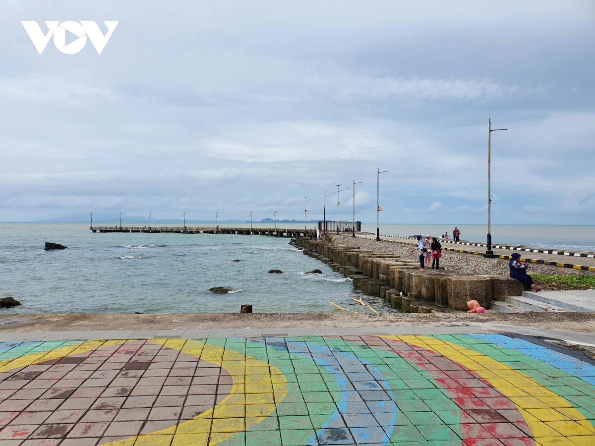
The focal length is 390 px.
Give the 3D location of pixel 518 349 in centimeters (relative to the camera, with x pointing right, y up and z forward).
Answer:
(318, -182, 566)

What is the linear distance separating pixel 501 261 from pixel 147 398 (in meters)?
18.5

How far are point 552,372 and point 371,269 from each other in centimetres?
1822

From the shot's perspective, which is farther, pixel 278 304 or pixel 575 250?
pixel 575 250

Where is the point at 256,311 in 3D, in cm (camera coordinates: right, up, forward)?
(-178, -381, 1691)

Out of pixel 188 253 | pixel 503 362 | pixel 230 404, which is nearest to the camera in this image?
pixel 230 404

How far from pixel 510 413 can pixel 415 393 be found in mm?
899

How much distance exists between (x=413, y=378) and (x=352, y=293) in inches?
657

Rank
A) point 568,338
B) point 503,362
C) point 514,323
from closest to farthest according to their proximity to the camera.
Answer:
1. point 503,362
2. point 568,338
3. point 514,323

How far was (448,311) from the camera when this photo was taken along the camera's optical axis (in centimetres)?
1180

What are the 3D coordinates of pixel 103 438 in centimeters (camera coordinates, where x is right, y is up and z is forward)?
(-163, -182, 330)

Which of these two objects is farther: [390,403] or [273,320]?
[273,320]

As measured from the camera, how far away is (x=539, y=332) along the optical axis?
654 centimetres

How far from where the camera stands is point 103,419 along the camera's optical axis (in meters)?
3.60

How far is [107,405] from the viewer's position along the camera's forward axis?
3.88 meters

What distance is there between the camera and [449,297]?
38.7 feet

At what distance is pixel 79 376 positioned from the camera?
4.53 m

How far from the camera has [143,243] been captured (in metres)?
78.6

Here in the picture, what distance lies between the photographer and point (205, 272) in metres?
32.1

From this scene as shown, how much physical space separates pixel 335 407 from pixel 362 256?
22.5m

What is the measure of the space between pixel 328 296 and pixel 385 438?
682 inches

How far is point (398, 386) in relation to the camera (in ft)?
14.2

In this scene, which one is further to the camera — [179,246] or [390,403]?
[179,246]
